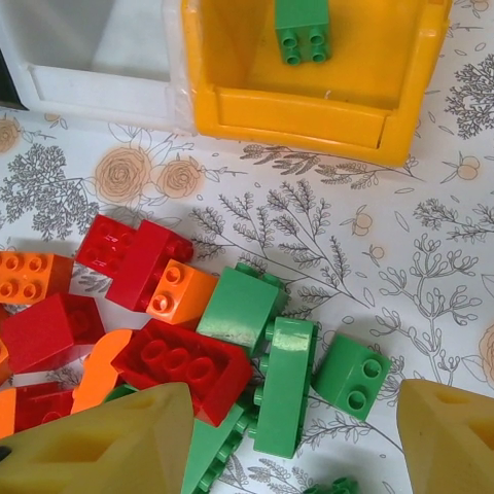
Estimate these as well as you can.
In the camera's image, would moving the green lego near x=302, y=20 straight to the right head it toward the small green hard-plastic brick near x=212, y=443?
no

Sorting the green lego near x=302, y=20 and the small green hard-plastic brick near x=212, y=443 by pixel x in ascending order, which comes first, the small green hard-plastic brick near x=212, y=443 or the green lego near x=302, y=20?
the small green hard-plastic brick

